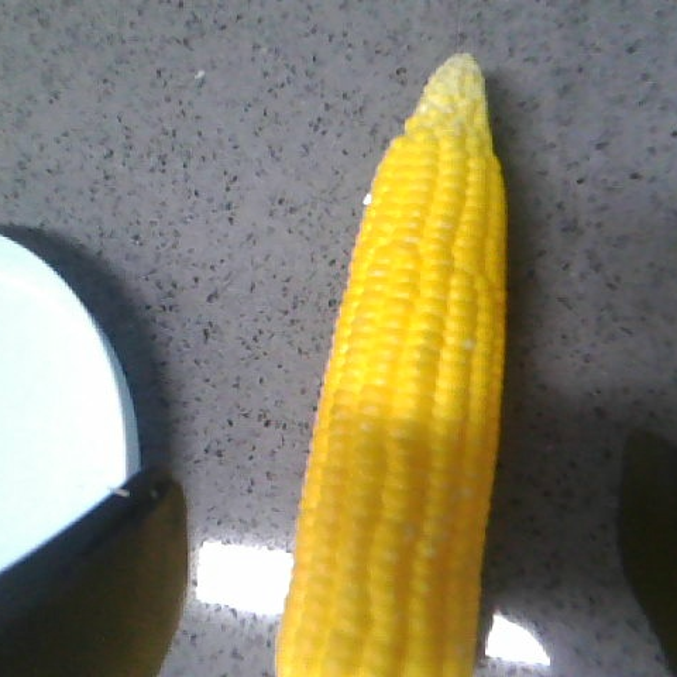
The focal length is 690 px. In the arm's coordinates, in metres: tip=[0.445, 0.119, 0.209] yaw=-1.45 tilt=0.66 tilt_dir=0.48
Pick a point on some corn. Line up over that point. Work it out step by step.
Corn: pixel (384, 595)
Where the gripper would land: (467, 508)
Gap right in the image: about -0.018 m
Gap up in the image: about -0.019 m
Image right, in the arm's axes = (cos(yaw), sin(yaw)) = (cos(-1.45), sin(-1.45)) = (0.121, -0.993)
Image up, in the arm's axes = (-sin(yaw), cos(yaw)) = (0.993, 0.121)
Move = gap right * image right + gap up * image up = -0.018 * (0.121, -0.993) + (-0.019) * (0.993, 0.121) = (-0.021, 0.016) m
New position = tip + move = (0.445, 0.119) + (-0.021, 0.016) = (0.424, 0.135) m
Length of the move = sqrt((-0.021)^2 + 0.016^2) = 0.026 m
Lined up before the move (within 0.02 m)? 0.026 >= 0.02, so no
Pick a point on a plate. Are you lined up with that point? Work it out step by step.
Plate: pixel (41, 430)
Where the gripper would land: (467, 508)
Gap right in the image: about -0.151 m
Gap up in the image: about 0.027 m
Image right, in the arm's axes = (cos(yaw), sin(yaw)) = (cos(-1.45), sin(-1.45)) = (0.121, -0.993)
Image up, in the arm's axes = (-sin(yaw), cos(yaw)) = (0.993, 0.121)
Move = gap right * image right + gap up * image up = -0.151 * (0.121, -0.993) + 0.027 * (0.993, 0.121) = (0.009, 0.153) m
New position = tip + move = (0.445, 0.119) + (0.009, 0.153) = (0.454, 0.272) m
Length of the move = sqrt(0.009^2 + 0.153^2) = 0.153 m
Lined up (within 0.02 m)? 0.153 >= 0.02, so no
